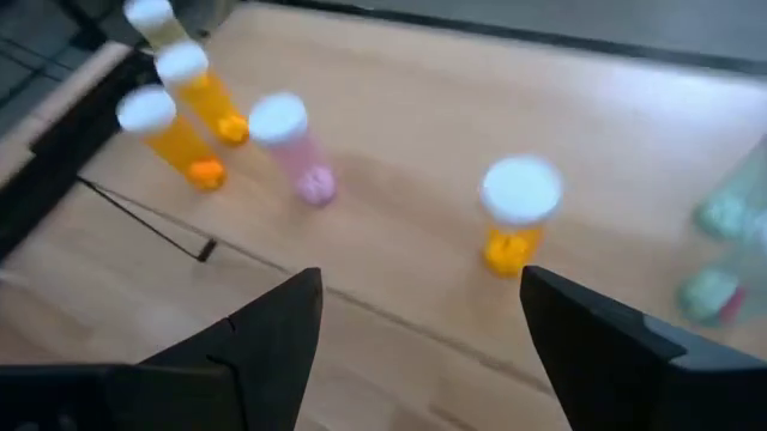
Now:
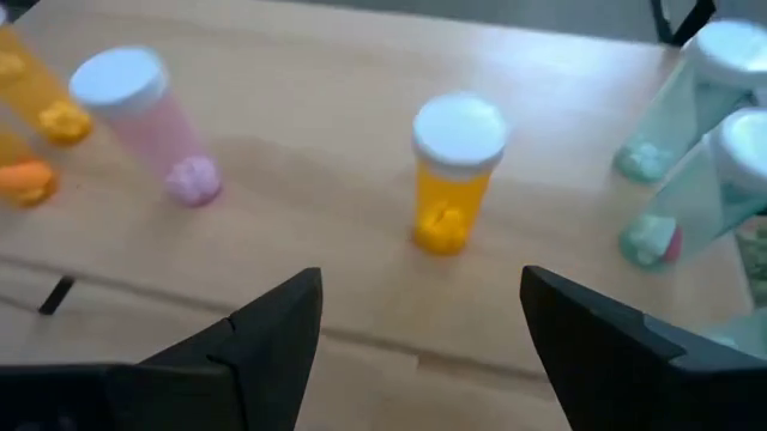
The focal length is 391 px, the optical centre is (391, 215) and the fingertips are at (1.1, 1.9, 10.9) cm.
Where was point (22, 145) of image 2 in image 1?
[205, 148]
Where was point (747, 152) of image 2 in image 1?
out of view
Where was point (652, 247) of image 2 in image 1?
[706, 303]
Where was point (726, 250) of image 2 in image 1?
out of view
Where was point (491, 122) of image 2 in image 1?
[548, 187]
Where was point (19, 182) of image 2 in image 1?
[202, 175]
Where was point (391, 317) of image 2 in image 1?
[451, 319]
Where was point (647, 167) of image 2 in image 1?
[726, 223]
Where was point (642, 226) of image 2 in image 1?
[703, 282]
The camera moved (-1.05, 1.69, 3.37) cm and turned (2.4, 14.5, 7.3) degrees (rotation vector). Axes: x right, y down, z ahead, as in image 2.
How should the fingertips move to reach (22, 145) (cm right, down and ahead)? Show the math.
Match in image 1: (205, 148)
Lens distortion: small
With the camera's turn undone = (205, 148) rotated by (-2.4, -14.5, -7.3) degrees = (58, 190)
Parallax in y = 190 - 145 = 45 px
Pixels from centre = 190 - 215 = -25 px
Depth = (focal length · move down - pixels from centre · move ahead) / parallax = (391 · 1.69 - (-25) · 3.37) / 45 = (660.79 - (-84.25)) / 45 = 745.04 / 45 = 16.6 cm
Right of the camera ≈ -15.9 cm
Down from the camera ≈ -3.0 cm
Offset = (right, down, depth) - fingertips = (-15.9, -3.0, 16.6) - (1.1, 1.9, 10.9) = (-17.0, -4.9, 5.7) cm
Between the fingers? no
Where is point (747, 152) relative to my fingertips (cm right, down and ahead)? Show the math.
Match in image 1: out of view, so can't triangulate
Depth ≈ 10.4 cm
Right of the camera = (x - centre x) · depth / focal length = (747 - 391) · 10.4 / 391 = 9.5 cm
Down from the camera = (y - centre y) · depth / focal length = (152 - 215) · 10.4 / 391 = -1.7 cm
Offset = (right, down, depth) - fingertips = (9.5, -1.7, 10.4) - (1.1, 1.9, 10.9) = (8.4, -3.6, -0.5) cm
Between the fingers? no
